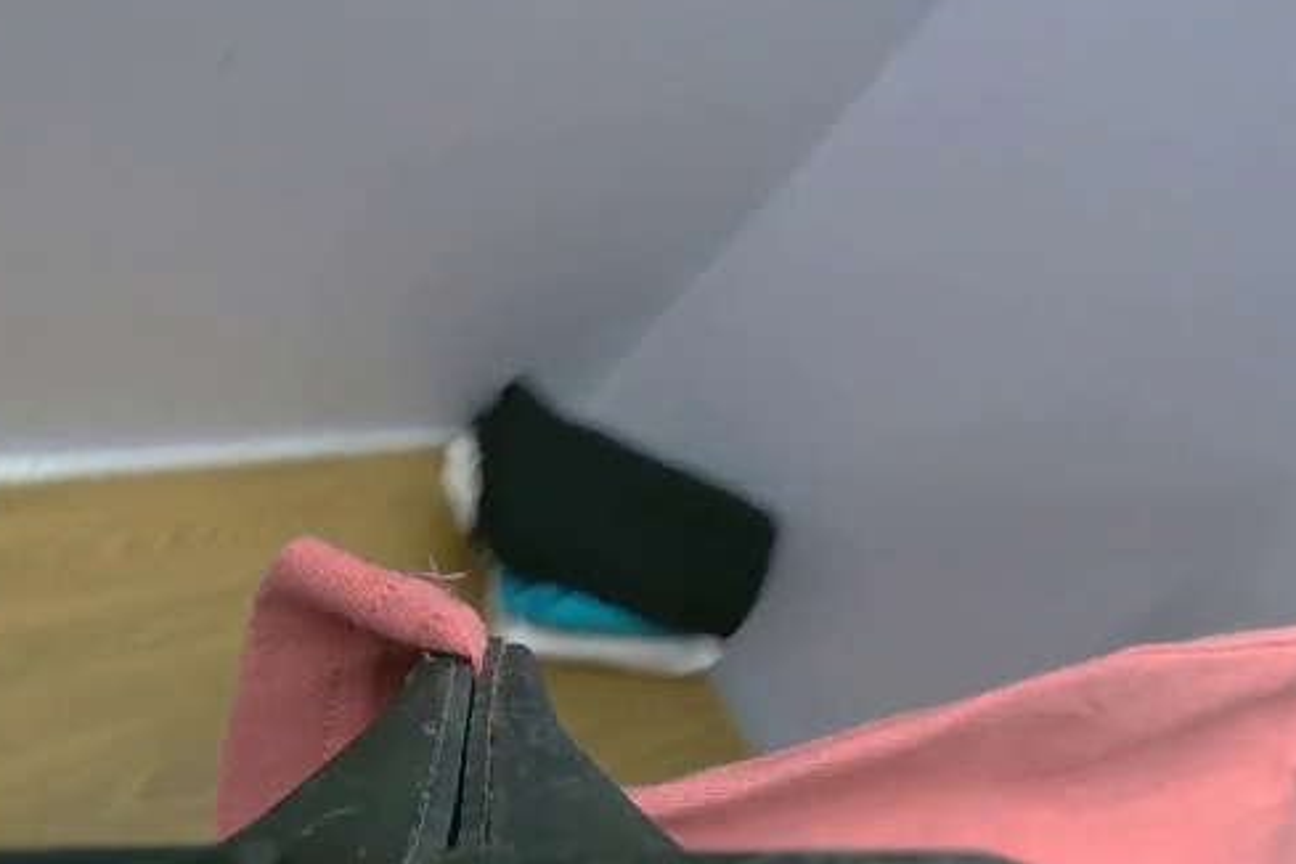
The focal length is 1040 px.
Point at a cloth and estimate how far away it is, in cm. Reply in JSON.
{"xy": [581, 512], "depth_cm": 83.1}
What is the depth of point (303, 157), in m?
0.598
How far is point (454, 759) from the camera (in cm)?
9.6
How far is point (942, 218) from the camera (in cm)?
82.0
